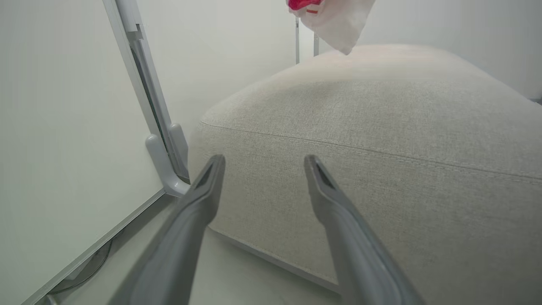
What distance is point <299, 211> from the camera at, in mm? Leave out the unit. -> 280
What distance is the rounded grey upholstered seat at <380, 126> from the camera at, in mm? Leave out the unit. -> 241
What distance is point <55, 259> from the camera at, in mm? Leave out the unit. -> 384
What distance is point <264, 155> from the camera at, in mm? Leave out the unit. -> 283
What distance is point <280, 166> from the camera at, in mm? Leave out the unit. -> 272
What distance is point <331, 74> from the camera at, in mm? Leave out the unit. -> 398
